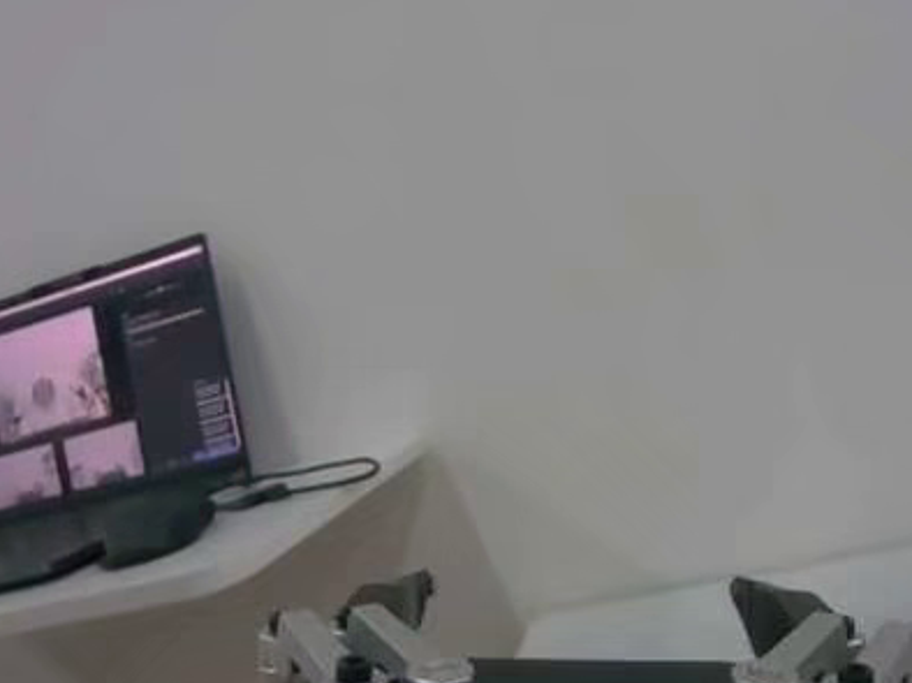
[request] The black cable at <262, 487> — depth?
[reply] 652mm
